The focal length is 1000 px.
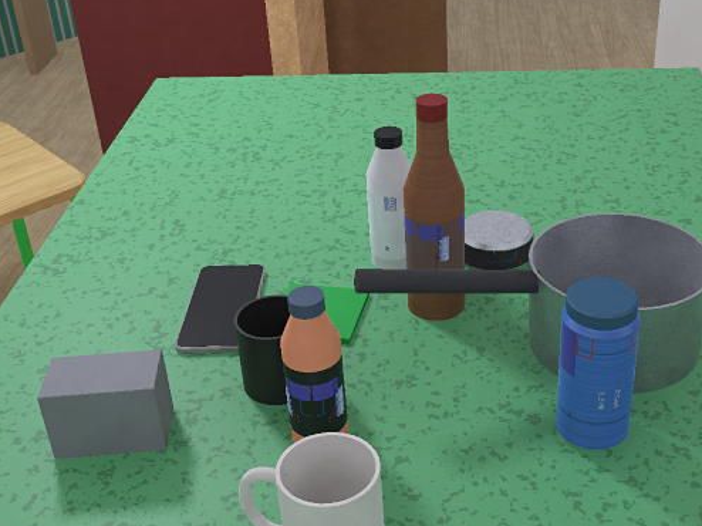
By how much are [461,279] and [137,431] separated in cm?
31.3

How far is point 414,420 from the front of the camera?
900 millimetres

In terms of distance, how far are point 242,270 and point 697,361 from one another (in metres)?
0.488

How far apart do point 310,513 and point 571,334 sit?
10.15 inches

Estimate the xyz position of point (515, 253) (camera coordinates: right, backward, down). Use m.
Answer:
(0.178, -1.081, -0.010)

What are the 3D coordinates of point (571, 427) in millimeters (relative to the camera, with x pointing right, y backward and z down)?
(187, -844, 139)

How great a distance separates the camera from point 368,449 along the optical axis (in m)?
0.730

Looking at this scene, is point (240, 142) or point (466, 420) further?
point (240, 142)

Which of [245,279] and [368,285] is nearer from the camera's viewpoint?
[368,285]

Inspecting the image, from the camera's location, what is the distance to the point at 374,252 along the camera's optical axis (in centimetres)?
111.1

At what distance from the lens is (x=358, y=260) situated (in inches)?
44.62

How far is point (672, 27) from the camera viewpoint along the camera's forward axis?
5.611 feet

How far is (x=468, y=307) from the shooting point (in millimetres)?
1042

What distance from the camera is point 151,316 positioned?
106.7cm

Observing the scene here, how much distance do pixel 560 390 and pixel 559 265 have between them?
0.668 feet

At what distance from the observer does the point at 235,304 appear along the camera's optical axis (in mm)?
1060

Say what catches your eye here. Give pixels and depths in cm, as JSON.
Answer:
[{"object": "box", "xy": [107, 404], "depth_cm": 85.9}, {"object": "bottle", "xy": [387, 199], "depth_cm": 106.3}, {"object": "phone", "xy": [218, 307], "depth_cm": 105.8}]
